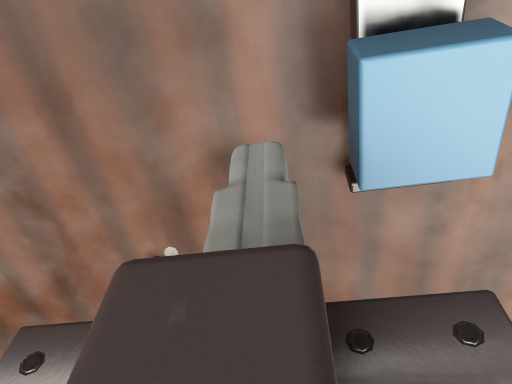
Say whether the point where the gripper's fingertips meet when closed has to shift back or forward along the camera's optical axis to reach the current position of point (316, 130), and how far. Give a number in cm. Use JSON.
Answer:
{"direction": "forward", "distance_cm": 7.0}

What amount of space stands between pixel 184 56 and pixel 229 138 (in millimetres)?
54

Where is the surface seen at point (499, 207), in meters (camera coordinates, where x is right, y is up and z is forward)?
(0.165, -0.011, 0.258)

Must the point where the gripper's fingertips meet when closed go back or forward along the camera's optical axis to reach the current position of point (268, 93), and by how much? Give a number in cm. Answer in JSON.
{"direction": "forward", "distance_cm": 5.7}

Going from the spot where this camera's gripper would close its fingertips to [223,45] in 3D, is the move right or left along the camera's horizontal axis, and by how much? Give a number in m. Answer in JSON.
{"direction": "left", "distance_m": 0.020}

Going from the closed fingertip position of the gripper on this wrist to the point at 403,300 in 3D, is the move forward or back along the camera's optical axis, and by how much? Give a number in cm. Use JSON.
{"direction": "back", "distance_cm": 8.8}

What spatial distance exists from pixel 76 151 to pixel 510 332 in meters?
0.24

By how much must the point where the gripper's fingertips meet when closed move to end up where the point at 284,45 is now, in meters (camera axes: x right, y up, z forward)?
(0.012, 0.068, 0.041)

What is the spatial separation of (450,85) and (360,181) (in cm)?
5.5

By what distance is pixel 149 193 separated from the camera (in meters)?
0.26

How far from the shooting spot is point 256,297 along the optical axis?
1.93 inches

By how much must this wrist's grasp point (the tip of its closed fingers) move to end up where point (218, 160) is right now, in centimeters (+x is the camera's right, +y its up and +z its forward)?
(-2.6, 1.2, 8.4)

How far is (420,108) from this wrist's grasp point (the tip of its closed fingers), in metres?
0.07

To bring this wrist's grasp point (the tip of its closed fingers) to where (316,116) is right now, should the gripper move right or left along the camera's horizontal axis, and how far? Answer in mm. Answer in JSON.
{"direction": "right", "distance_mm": 33}

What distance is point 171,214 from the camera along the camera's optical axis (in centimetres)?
26.9

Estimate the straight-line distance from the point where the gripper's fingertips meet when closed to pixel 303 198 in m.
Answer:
0.10

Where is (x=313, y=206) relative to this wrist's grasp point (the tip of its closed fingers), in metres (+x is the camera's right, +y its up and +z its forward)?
(0.037, -0.018, 0.104)

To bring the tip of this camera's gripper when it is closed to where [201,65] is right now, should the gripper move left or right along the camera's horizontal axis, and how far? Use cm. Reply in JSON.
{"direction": "left", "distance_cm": 3.2}

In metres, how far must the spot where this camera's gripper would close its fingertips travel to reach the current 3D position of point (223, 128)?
0.08

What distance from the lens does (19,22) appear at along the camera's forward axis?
0.642 feet
